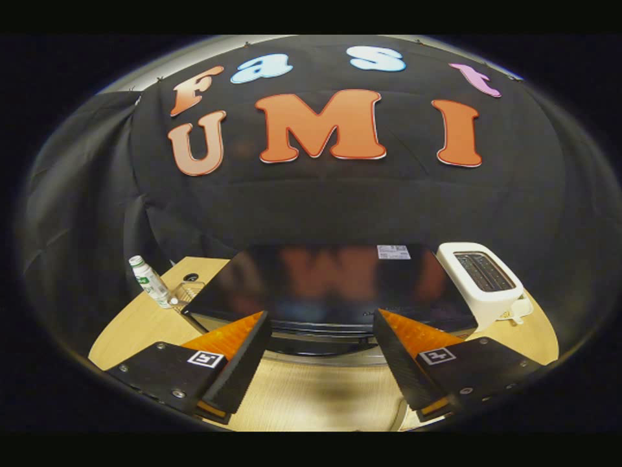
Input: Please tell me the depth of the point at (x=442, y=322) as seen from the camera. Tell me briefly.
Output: I'd estimate 7.2 in.
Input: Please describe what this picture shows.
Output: A wide-angle view shows two black and orange gripper fingers before a light wooden table holding a glossy black object, a white bottle and a white appliance, with colorful letters on a dark cloth behind.
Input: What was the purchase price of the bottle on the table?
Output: The price of the bottle cannot be determined from the photo.
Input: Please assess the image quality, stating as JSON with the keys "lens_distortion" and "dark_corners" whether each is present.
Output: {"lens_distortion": true, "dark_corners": true}
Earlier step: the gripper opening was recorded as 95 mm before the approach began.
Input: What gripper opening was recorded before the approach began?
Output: 95 mm
